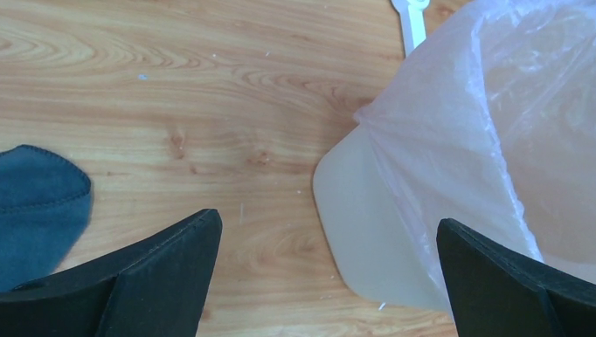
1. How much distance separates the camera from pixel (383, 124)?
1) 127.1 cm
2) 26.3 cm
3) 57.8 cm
2
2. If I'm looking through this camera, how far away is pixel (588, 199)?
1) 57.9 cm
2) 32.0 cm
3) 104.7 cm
2
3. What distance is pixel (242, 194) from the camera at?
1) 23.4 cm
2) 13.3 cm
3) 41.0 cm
3
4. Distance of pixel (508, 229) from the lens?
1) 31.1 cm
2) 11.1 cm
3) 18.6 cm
3
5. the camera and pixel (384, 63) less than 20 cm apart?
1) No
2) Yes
1
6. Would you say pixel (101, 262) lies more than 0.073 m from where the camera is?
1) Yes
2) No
1
